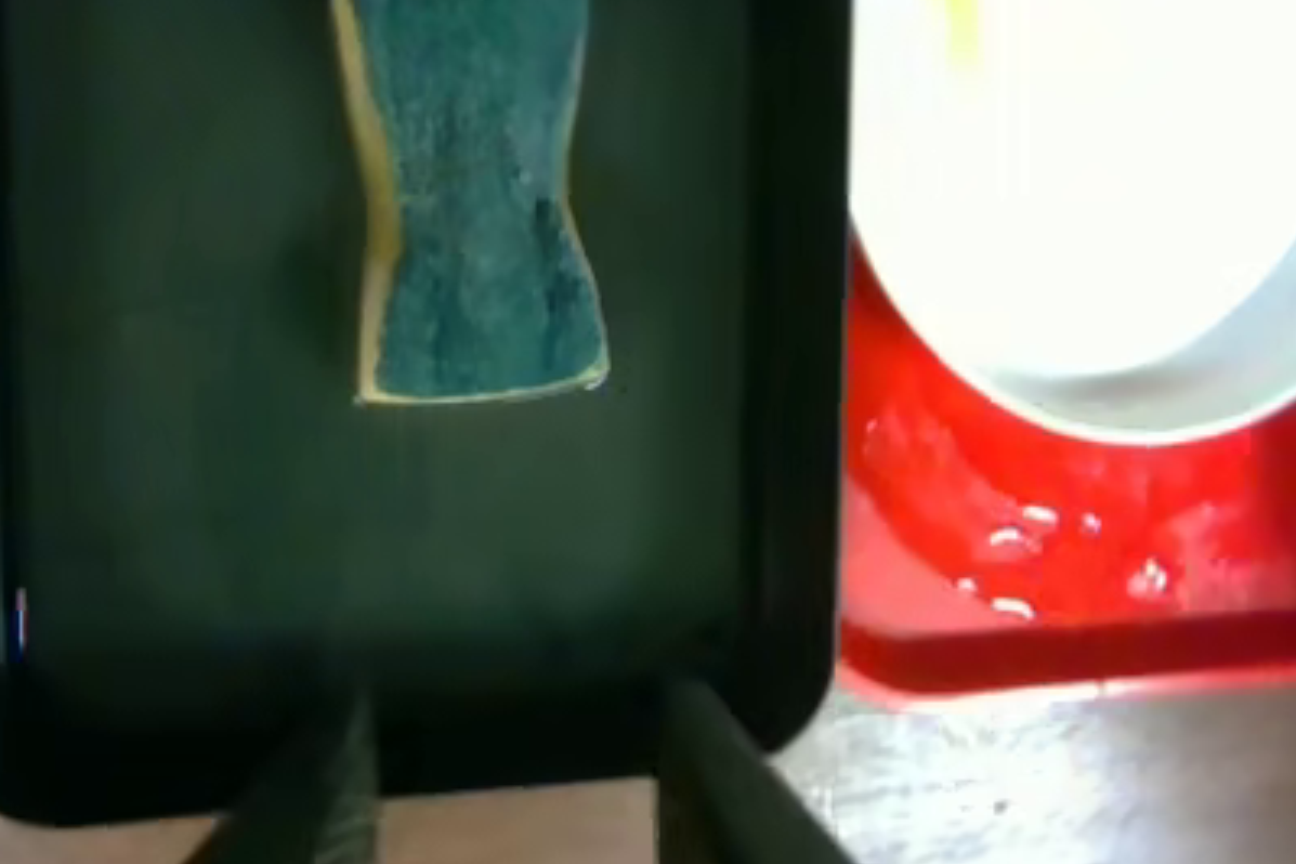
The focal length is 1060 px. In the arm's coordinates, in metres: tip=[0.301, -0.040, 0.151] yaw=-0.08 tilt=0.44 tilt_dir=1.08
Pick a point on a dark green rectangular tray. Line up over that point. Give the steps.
Dark green rectangular tray: at (232, 544)
Spot straight below the gripper: (400, 470)
Offset right in the picture ≈ -0.039 m
Offset up in the picture ≈ -0.017 m
Picture right, in the arm's axes = (cos(yaw), sin(yaw)) = (cos(-0.08), sin(-0.08)) = (0.997, -0.080)
Picture up, in the arm's axes = (-sin(yaw), cos(yaw)) = (0.080, 0.997)
Move = offset right × picture right + offset up × picture up = -0.039 × (0.997, -0.080) + (-0.017) × (0.080, 0.997) = (-0.040, -0.014) m
Target = tip + move = (0.301, -0.040) + (-0.040, -0.014) = (0.261, -0.054) m
Distance to move = √((-0.040)² + (-0.014)²) = 0.042 m
Lined up before the move (within 0.02 m)? 0.042 ≥ 0.02, so no
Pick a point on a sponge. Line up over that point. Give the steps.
Sponge: at (462, 34)
Spot straight below the gripper: (400, 470)
Offset right in the picture ≈ 0.010 m
Offset up in the picture ≈ 0.095 m
Picture right, in the arm's axes = (cos(yaw), sin(yaw)) = (cos(-0.08), sin(-0.08)) = (0.997, -0.080)
Picture up, in the arm's axes = (-sin(yaw), cos(yaw)) = (0.080, 0.997)
Move = offset right × picture right + offset up × picture up = 0.010 × (0.997, -0.080) + 0.095 × (0.080, 0.997) = (0.018, 0.094) m
Target = tip + move = (0.301, -0.040) + (0.018, 0.094) = (0.319, 0.054) m
Distance to move = √(0.018² + 0.094²) = 0.096 m
Lined up before the move (within 0.02 m)? 0.096 ≥ 0.02, so no
